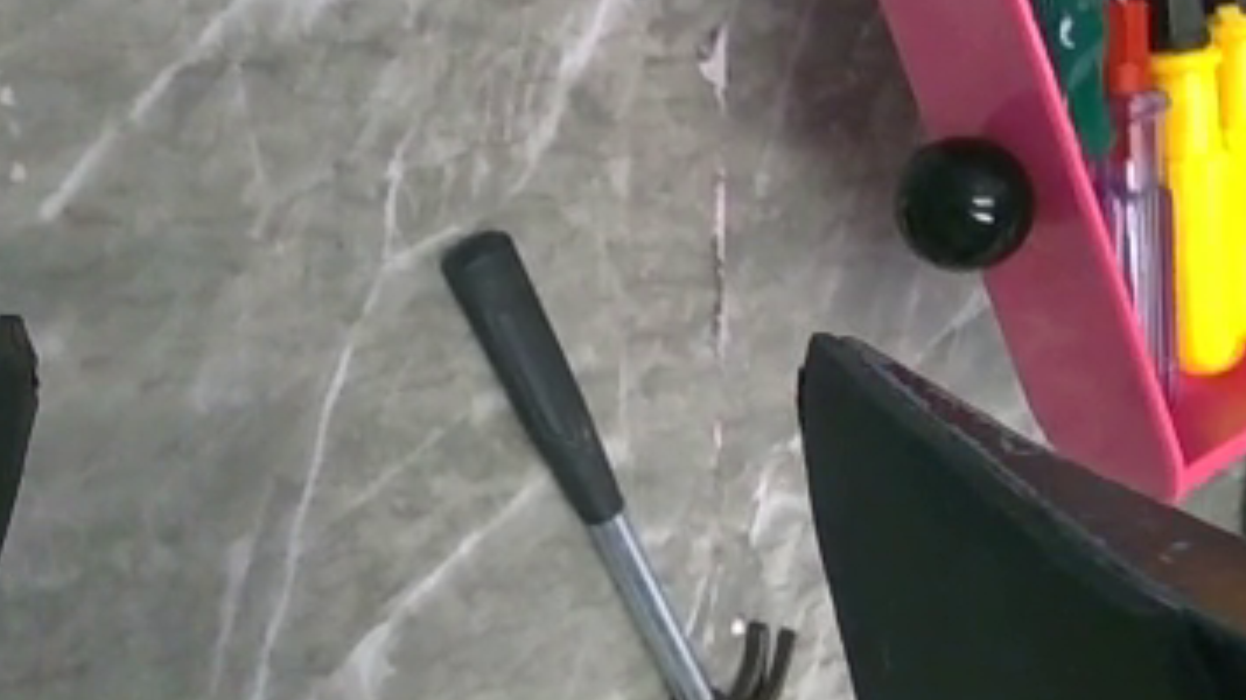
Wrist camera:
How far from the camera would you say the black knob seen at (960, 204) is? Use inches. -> roughly 11.6 inches
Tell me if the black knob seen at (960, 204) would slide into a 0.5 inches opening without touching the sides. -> no
